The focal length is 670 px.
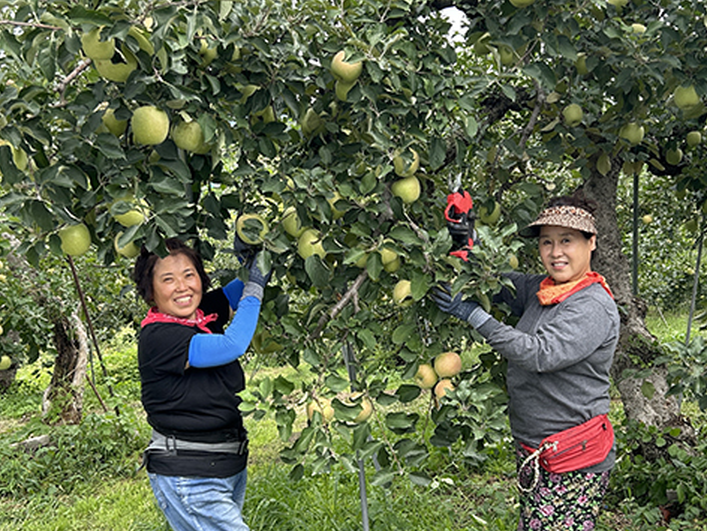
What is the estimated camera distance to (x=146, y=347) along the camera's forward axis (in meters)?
1.99

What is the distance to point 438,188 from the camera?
2.36 m

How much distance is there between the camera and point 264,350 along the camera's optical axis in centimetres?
203

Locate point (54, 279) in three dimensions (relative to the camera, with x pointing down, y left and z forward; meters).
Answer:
(0.11, 2.37, 5.37)

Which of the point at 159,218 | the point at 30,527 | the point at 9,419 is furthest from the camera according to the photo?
the point at 9,419

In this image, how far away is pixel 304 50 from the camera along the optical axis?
156 cm

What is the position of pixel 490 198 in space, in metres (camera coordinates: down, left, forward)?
(-0.23, -0.46, 2.25)

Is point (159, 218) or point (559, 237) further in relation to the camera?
point (559, 237)

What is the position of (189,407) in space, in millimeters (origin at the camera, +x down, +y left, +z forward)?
(416, 482, 1990)

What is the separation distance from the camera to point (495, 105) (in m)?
2.88

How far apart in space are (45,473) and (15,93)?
13.3 feet

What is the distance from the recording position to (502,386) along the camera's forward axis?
217 centimetres

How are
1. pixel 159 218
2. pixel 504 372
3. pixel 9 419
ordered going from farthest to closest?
pixel 9 419
pixel 504 372
pixel 159 218

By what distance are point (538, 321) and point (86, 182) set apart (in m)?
1.30

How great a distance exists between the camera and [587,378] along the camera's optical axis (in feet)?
6.44

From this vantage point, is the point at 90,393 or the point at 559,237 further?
the point at 90,393

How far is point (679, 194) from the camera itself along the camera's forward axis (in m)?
3.43

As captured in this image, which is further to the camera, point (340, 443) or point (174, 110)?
point (340, 443)

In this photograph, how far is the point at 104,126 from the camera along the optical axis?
1592mm

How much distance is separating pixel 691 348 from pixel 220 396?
4.46ft

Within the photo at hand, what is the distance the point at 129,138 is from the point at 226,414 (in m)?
0.88

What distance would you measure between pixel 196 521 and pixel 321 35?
56.4 inches

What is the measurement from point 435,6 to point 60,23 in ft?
4.72
